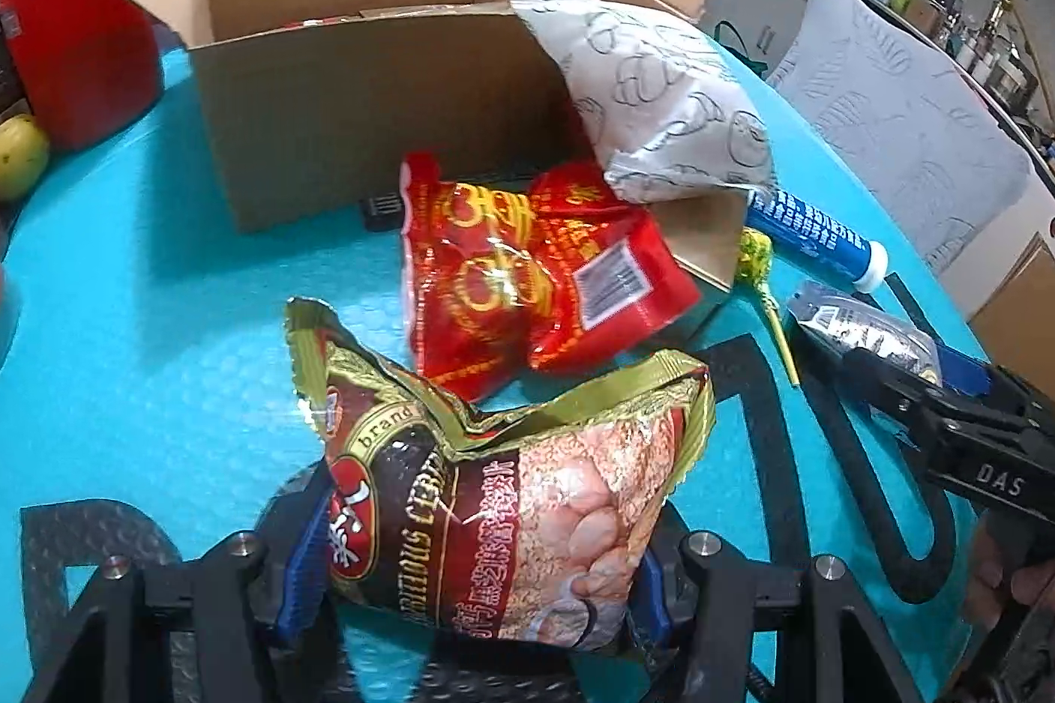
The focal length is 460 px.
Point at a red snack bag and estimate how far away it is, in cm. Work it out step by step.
Location: (530, 283)
Edge pixels: (404, 280), (680, 267)
Span in the image = sqrt((680 - 404)**2 + (280 - 267)**2) = 276 px
Actual span ~ 7.8 cm
Distance = focal length * actual span / span in the image = 460 * 7.8 / 276 = 13.0 cm
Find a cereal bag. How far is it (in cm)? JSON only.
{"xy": [501, 500], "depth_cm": 7.1}
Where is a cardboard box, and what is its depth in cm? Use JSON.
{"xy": [387, 118], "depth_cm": 15.8}
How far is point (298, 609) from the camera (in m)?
0.067
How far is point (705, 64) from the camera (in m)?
0.123
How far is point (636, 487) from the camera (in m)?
0.074
